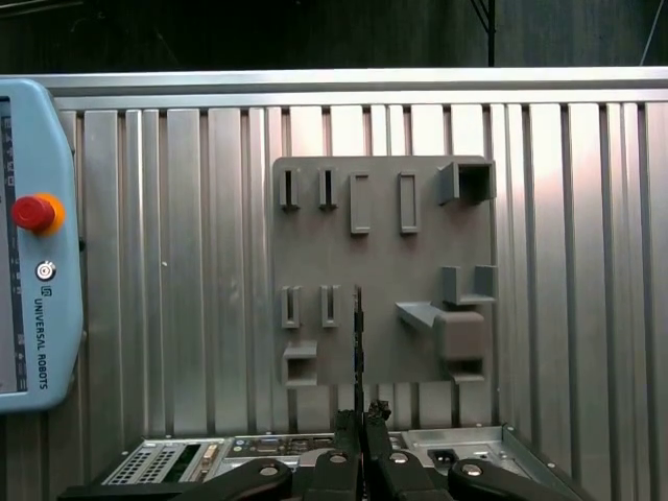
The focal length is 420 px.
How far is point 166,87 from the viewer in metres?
0.396

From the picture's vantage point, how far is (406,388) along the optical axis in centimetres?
40.0

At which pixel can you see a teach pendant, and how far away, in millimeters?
(30,261), 357 millimeters

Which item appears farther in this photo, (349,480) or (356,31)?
(356,31)

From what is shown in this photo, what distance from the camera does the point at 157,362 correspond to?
394mm

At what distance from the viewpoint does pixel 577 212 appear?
1.335 ft

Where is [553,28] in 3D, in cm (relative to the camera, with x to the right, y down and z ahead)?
(68.9, -70.9, 127.5)

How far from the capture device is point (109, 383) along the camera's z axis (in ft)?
1.288

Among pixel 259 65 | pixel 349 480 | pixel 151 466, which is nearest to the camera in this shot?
pixel 349 480

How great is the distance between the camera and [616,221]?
408 millimetres

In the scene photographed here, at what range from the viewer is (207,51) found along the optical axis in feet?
3.969

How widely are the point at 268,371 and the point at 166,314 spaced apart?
0.112m

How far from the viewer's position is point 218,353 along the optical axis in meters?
0.395

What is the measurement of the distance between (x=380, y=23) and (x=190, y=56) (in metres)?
0.574

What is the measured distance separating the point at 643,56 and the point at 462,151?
133.5cm

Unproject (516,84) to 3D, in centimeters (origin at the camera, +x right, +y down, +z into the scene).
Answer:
(18.2, -17.1, 40.7)

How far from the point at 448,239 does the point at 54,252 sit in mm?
356

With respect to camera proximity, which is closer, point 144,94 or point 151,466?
point 151,466
